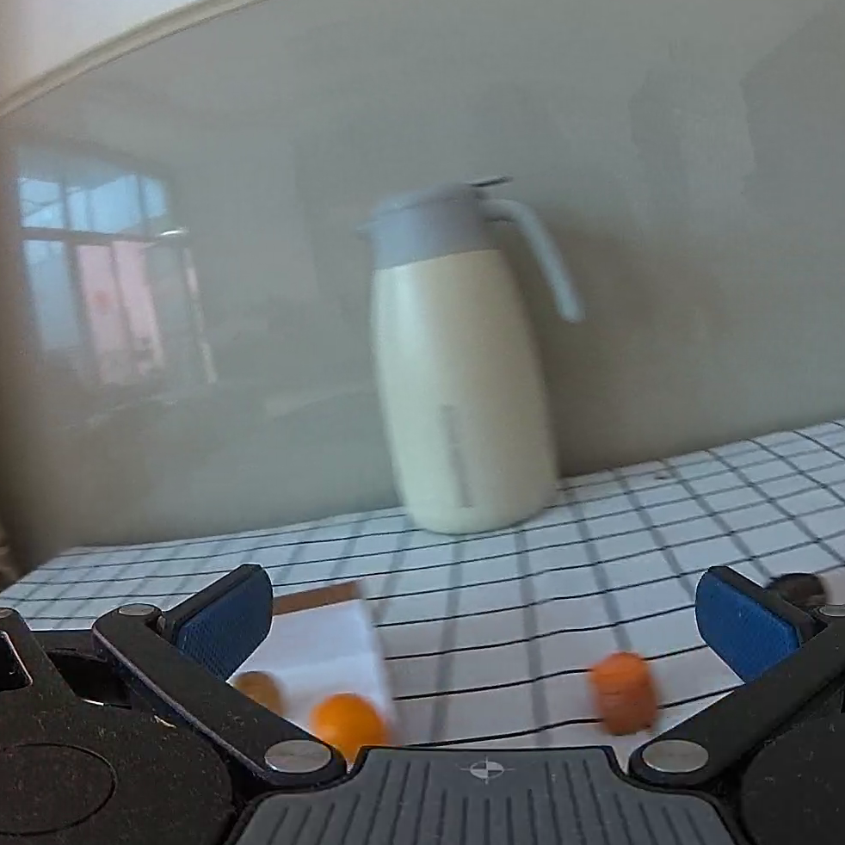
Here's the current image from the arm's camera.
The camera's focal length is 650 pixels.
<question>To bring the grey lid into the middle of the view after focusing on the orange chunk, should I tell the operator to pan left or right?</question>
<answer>left</answer>
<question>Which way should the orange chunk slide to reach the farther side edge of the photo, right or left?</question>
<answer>left</answer>
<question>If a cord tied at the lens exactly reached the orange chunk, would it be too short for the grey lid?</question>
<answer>yes</answer>
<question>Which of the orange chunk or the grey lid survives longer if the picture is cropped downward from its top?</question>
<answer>the orange chunk</answer>
